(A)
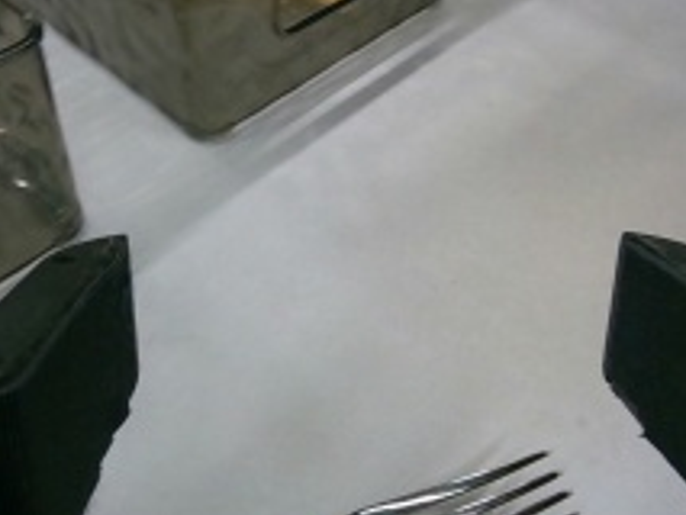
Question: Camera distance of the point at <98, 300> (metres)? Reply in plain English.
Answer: 0.082 meters, roughly.

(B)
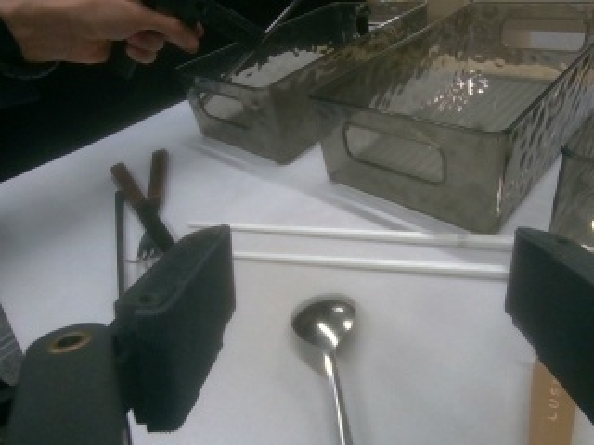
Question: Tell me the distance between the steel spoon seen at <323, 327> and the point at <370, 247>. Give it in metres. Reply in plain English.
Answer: 0.072 meters

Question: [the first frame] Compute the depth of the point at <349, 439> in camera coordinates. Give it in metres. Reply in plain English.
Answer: Depth: 0.194 meters.

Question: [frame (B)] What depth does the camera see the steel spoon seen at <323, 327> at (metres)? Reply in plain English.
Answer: The camera is 0.227 meters from the steel spoon seen at <323, 327>.

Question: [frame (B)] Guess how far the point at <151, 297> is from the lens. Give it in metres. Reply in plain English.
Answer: Looks like 0.068 meters.

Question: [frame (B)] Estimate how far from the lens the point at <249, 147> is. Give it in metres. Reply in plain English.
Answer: About 0.413 meters.

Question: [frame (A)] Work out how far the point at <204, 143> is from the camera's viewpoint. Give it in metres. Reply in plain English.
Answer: Estimated at 0.257 meters.

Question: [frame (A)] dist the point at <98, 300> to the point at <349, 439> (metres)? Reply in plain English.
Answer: Approximately 0.124 meters.

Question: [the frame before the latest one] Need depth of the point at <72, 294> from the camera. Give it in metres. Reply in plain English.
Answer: That's 0.079 meters.

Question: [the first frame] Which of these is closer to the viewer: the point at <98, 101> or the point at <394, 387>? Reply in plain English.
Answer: Looks like the point at <394, 387>.

